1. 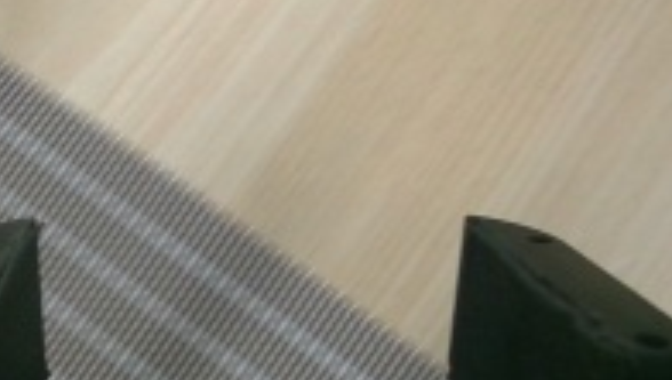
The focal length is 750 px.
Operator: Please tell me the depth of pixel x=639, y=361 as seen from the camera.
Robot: about 7.2 centimetres
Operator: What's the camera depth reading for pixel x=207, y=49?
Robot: about 16.8 centimetres
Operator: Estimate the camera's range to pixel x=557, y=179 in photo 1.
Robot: about 17.5 centimetres
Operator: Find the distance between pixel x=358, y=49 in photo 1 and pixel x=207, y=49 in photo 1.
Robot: about 3.4 centimetres
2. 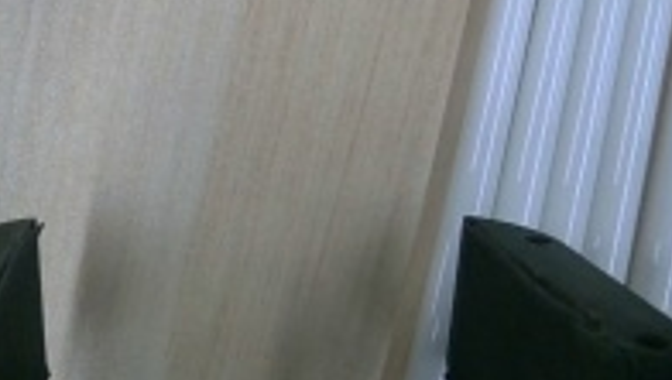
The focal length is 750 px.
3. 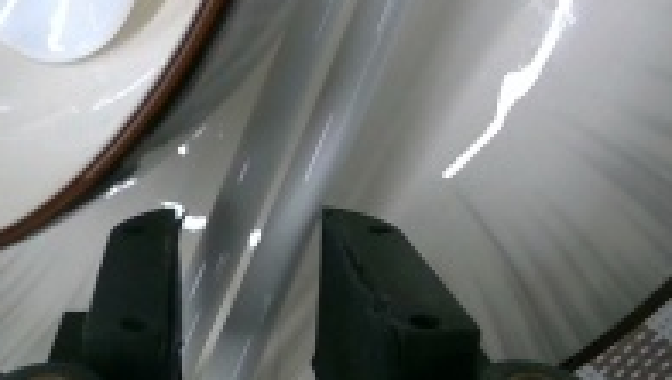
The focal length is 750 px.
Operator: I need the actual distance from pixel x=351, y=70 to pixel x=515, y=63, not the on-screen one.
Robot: about 2.6 centimetres
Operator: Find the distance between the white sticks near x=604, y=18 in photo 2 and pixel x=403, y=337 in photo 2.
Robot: about 5.9 centimetres
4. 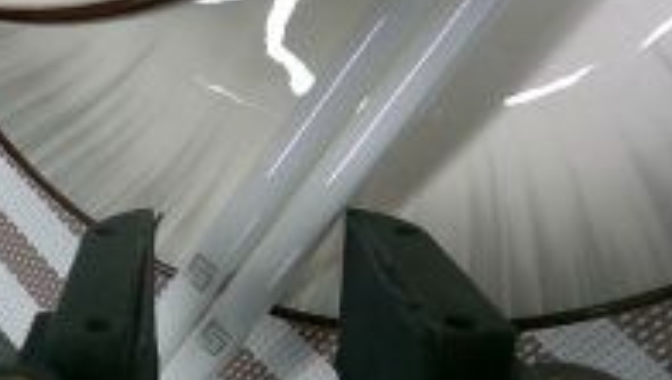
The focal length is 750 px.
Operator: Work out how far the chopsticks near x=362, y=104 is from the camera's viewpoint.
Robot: about 11.7 centimetres
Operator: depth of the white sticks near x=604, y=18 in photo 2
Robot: about 12.6 centimetres
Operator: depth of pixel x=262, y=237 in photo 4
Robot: about 12.6 centimetres
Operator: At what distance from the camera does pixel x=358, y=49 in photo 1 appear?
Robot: about 17.3 centimetres
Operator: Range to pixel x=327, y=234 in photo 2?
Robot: about 12.2 centimetres
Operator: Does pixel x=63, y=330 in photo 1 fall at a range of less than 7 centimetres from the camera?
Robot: no
